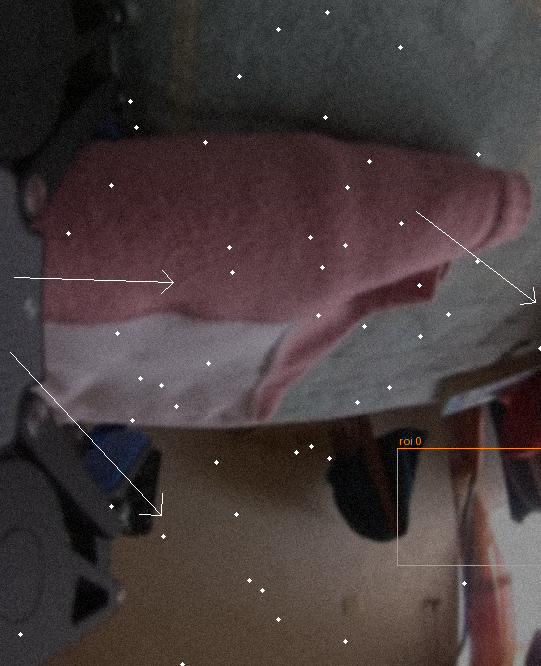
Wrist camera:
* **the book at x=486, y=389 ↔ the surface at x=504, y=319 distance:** 35 cm
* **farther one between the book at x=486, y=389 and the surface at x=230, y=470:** The surface at x=230, y=470
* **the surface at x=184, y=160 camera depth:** 9 cm
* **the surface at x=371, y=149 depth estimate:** 11 cm
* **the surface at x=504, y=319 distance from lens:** 33 cm
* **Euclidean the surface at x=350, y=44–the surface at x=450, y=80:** 4 cm
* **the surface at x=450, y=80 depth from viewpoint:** 10 cm
